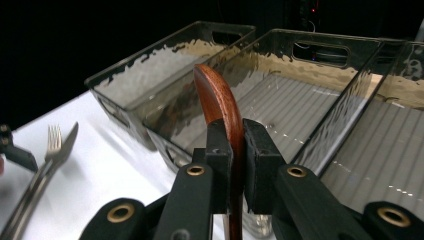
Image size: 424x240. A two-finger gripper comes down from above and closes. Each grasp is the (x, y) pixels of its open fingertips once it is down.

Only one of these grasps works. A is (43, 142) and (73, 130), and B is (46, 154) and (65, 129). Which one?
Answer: A

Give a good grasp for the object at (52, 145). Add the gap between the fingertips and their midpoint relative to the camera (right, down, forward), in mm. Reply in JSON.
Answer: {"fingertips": [[40, 146], [72, 135]], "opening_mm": 56, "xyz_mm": [-261, 35, 363]}

